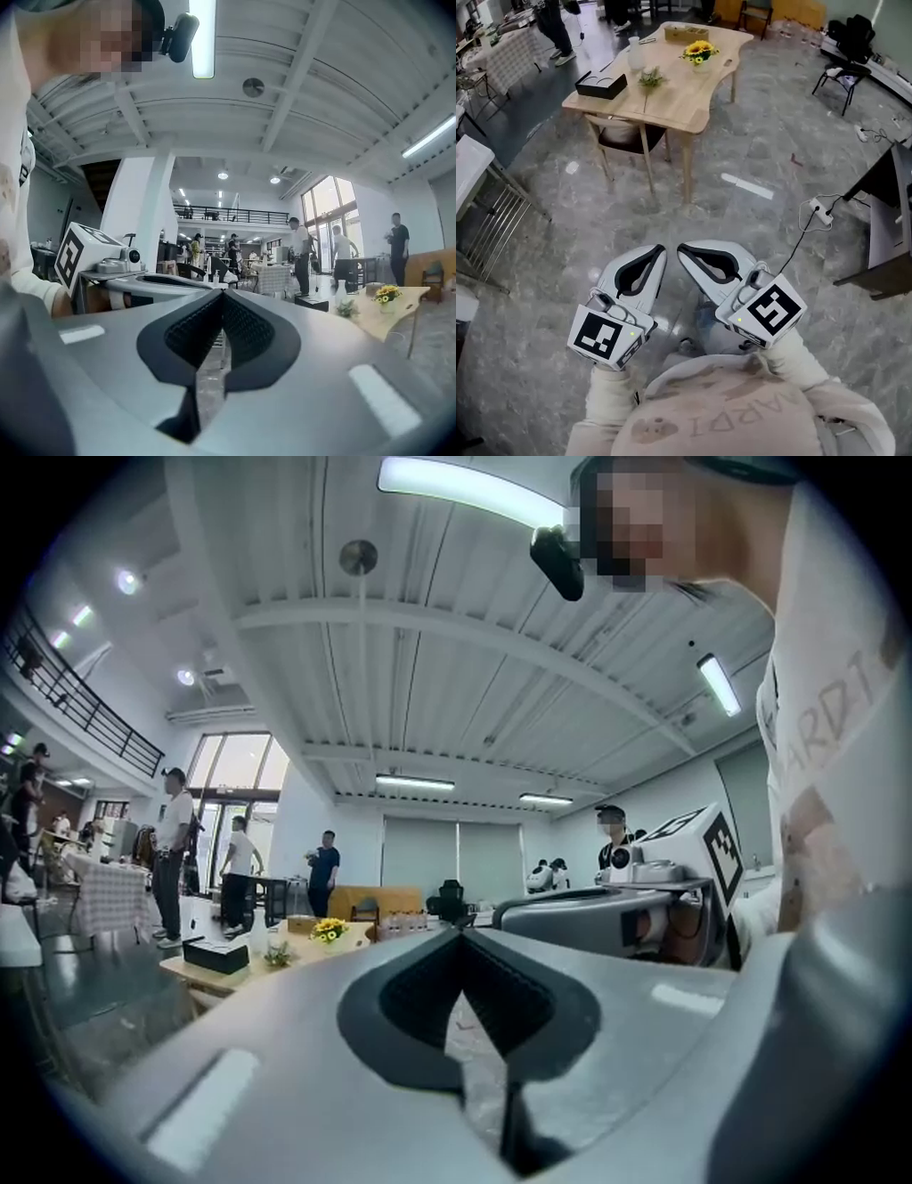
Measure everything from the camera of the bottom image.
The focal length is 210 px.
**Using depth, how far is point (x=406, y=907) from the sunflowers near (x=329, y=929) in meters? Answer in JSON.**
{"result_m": 3.49}

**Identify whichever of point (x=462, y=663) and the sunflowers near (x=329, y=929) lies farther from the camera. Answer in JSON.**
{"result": "point (x=462, y=663)"}

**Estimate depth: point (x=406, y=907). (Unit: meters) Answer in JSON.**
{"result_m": 4.16}

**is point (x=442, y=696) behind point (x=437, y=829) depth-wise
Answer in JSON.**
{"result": false}

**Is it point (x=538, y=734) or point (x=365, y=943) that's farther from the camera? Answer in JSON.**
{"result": "point (x=538, y=734)"}

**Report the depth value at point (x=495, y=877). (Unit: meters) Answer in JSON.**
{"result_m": 5.09}

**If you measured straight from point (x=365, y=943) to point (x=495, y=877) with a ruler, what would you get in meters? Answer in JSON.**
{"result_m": 4.25}

